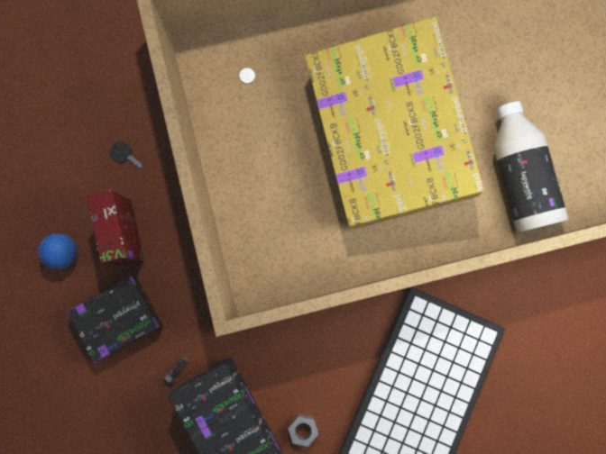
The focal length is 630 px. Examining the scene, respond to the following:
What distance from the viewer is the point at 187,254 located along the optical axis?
0.801m

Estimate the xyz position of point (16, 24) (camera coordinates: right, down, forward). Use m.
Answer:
(-0.366, -0.260, 0.831)

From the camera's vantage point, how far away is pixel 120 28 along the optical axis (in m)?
0.830

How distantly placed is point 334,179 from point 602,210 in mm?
351

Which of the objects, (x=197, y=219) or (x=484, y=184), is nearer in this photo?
(x=197, y=219)

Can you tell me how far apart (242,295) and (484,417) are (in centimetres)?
33.9

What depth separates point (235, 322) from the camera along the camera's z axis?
0.673 metres

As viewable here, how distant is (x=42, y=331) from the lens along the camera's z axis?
79.3cm

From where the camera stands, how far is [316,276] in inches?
31.26

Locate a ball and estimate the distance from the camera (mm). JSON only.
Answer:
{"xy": [58, 250], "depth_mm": 761}

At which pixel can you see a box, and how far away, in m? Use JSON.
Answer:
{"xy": [114, 228], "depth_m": 0.721}

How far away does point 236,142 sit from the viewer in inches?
31.93

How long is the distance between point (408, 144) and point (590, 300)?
316 mm

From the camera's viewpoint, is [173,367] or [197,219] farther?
[173,367]

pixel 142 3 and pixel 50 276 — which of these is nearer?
pixel 142 3

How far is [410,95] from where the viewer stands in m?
0.733

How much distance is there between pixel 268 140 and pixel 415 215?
0.212 m

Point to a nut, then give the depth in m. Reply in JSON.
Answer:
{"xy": [307, 438], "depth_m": 0.764}

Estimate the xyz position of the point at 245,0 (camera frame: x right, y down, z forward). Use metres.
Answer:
(-0.070, -0.279, 0.781)

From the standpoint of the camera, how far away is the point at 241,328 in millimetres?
673
